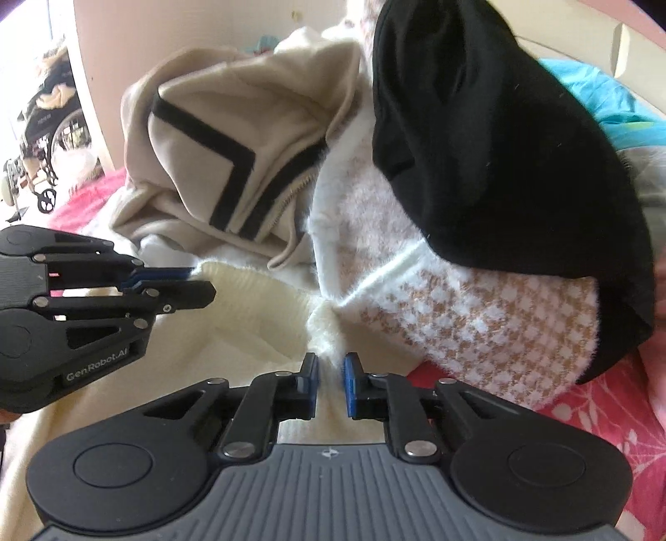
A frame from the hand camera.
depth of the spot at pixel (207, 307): 7.5 inches
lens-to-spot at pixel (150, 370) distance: 6.3 inches
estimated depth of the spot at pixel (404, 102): 4.7 inches
